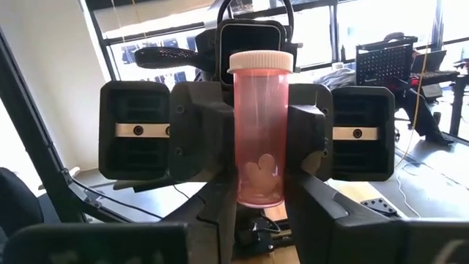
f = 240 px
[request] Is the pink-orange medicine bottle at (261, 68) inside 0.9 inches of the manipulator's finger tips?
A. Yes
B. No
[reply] B.
